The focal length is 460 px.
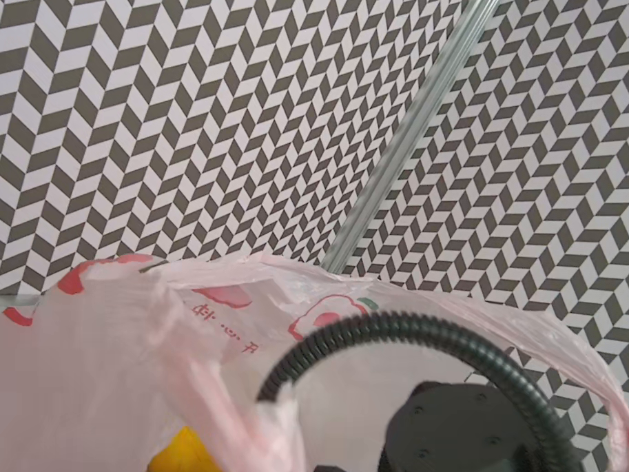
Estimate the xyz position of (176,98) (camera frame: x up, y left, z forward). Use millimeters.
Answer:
(142, 155, 504)

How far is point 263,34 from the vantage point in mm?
536

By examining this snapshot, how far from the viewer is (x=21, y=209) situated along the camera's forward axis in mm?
451

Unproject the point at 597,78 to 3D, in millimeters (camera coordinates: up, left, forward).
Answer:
(204, -385, 674)

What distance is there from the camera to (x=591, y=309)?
670 mm

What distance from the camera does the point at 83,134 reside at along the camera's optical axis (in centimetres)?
45.5

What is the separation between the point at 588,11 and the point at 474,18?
5.87 inches

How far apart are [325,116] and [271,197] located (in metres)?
0.137

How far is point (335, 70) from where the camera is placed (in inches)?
25.20

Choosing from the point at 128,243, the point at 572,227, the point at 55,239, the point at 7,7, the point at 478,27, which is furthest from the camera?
the point at 478,27

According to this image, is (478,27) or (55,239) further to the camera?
(478,27)

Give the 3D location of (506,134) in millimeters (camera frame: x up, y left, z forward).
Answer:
(145, -291, 739)

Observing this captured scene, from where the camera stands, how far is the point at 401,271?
0.830 meters

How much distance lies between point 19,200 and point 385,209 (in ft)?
1.945

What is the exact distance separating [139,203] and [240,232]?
0.586 ft

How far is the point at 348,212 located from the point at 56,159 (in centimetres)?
52.4

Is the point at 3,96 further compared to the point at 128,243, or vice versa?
the point at 128,243

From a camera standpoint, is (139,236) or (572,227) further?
(572,227)

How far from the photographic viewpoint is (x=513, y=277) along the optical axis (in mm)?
727

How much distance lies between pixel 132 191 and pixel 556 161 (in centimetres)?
58.7

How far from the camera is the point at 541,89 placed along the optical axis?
0.714 m

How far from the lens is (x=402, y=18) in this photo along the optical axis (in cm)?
67.0

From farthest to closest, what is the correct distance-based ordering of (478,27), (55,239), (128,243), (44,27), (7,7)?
(478,27)
(128,243)
(55,239)
(44,27)
(7,7)
